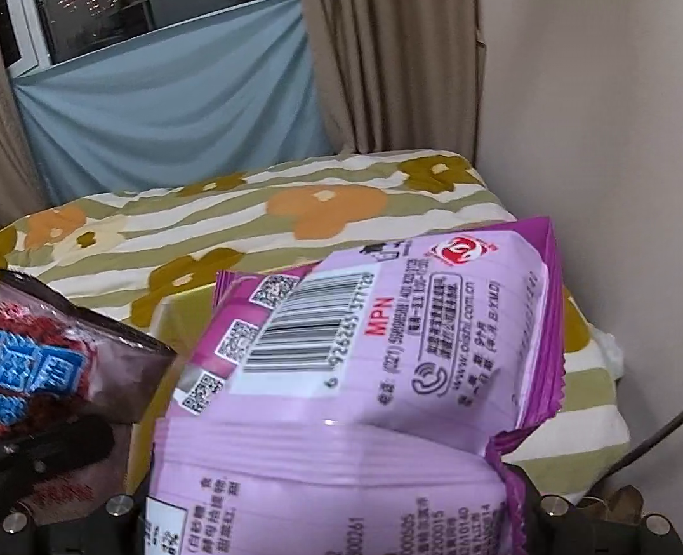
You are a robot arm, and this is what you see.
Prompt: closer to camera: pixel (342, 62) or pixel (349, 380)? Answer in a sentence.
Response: Pixel (349, 380) is the nearer one.

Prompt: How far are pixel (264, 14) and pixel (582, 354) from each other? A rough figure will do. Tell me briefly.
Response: Best guess: 138 centimetres.

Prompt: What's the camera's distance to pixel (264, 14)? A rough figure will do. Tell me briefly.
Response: Roughly 113 centimetres.

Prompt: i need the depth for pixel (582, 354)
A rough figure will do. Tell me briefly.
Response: Maybe 58 centimetres.

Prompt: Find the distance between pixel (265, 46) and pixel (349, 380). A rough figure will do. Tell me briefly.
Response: About 146 centimetres apart.

